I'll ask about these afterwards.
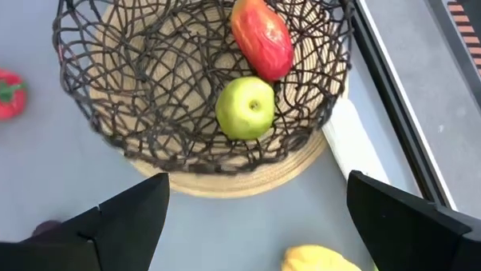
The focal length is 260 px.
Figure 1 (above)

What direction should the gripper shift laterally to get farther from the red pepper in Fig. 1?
Right
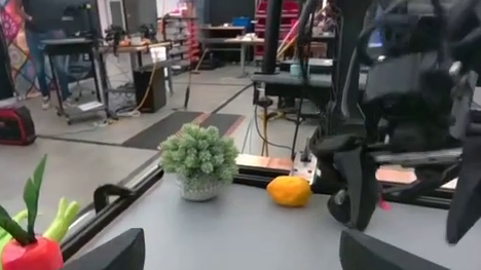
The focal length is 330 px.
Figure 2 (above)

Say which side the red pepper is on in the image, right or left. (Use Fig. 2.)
Left
